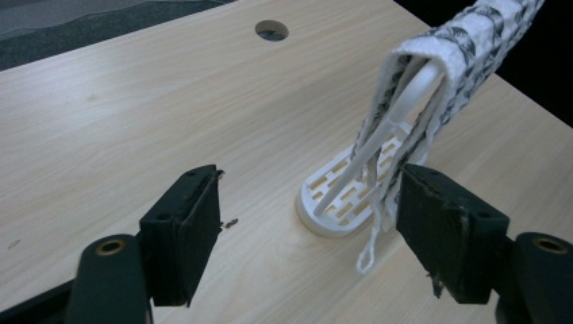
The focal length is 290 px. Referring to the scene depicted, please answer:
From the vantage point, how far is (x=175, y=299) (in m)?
0.071

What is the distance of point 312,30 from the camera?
0.444 meters

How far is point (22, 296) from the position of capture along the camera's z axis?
218 millimetres

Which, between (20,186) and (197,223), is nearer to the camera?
(197,223)

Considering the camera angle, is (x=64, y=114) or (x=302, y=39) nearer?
(x=64, y=114)

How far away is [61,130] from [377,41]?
0.431m

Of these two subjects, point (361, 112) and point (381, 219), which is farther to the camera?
point (361, 112)

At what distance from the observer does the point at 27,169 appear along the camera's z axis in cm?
26.8

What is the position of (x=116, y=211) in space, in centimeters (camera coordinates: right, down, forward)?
(-15.1, 4.4, 26.0)

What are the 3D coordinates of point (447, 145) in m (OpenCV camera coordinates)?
(0.201, -0.021, 0.363)

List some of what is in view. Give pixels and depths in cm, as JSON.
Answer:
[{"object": "cloth", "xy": [466, 46], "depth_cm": 12.7}]

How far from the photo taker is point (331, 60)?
0.413 m

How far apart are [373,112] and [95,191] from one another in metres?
0.253

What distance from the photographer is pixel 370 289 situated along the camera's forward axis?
259 mm

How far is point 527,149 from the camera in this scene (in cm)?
38.1

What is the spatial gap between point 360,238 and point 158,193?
196 mm

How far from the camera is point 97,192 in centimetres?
26.7

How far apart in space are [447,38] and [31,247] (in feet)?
1.055
